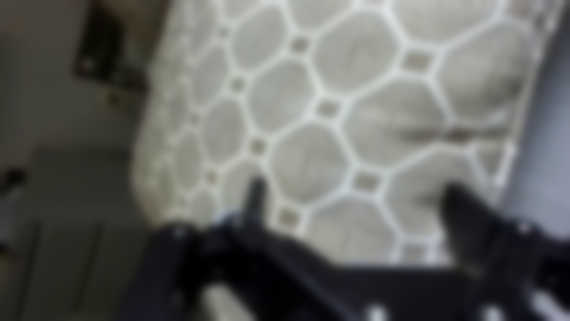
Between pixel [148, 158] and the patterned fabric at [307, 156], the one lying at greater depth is pixel [148, 158].
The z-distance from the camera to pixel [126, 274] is 1.131 meters.
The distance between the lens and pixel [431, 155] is 0.165 meters.
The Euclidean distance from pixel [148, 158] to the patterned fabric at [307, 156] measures 0.196 meters.
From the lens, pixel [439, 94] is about 0.161 meters away.
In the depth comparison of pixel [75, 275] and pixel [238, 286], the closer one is pixel [238, 286].
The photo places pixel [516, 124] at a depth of 0.151 meters.
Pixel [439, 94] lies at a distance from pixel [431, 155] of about 0.030 meters.
